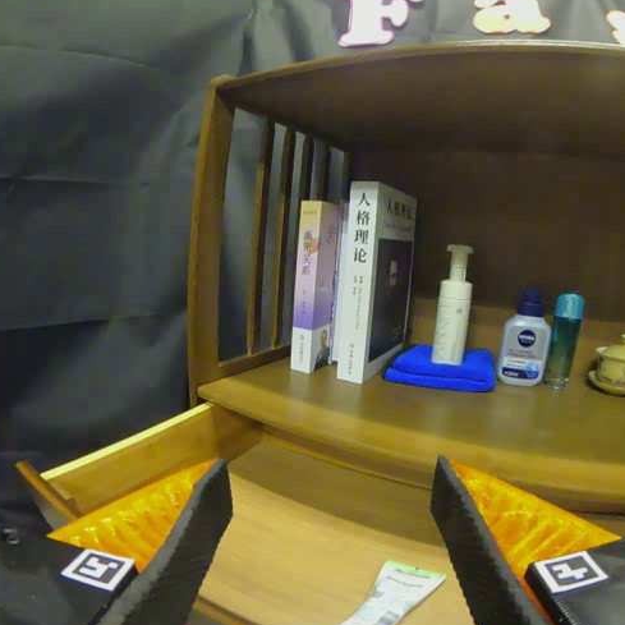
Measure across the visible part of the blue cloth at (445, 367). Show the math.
Real size ~ 12.5 cm
Edges: (391, 364), (493, 371)
Size in pixels = sqrt((493 - 391)**2 + (371 - 364)**2) = 102 px
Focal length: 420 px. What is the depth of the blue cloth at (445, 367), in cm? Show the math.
Depth = focal length * real size / size in pixels = 420 * 12.5 / 102 = 51.5 cm
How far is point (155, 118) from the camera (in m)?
0.92
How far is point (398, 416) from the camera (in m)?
0.40
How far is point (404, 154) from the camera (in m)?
0.66
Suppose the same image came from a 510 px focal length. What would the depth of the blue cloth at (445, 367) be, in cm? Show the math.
Depth = focal length * real size / size in pixels = 510 * 12.5 / 102 = 62.5 cm
